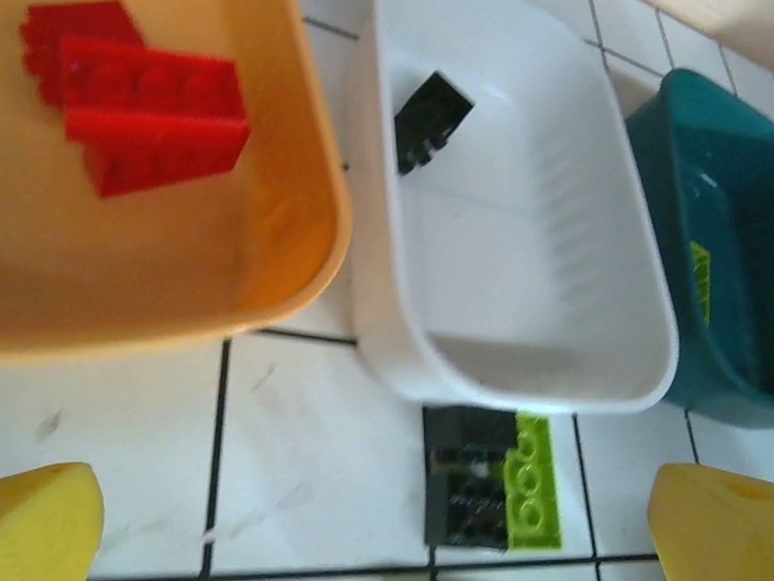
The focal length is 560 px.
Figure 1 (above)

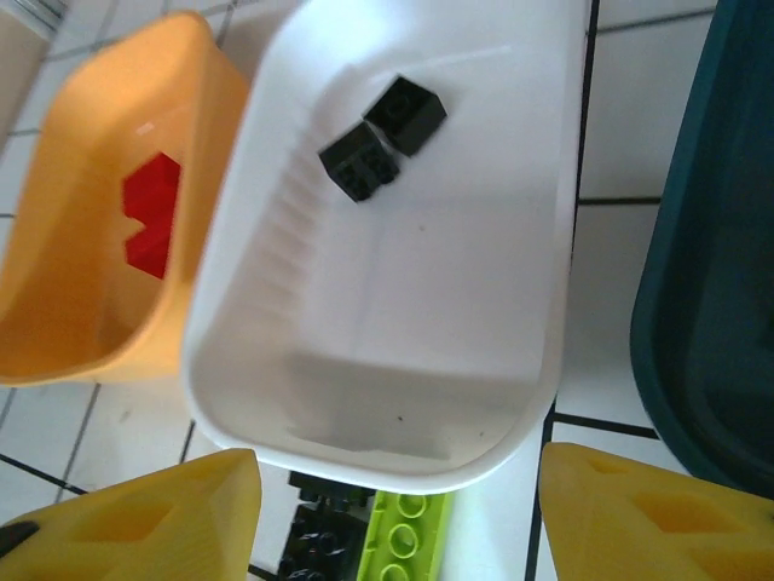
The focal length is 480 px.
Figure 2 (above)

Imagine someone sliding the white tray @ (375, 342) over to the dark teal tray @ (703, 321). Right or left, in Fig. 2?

right

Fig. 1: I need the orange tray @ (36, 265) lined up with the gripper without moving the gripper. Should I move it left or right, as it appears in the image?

right

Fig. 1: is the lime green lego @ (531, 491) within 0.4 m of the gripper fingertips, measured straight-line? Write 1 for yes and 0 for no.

1

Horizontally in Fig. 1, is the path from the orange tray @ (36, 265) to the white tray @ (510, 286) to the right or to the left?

right

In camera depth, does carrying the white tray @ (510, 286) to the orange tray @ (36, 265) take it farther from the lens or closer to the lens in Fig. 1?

closer

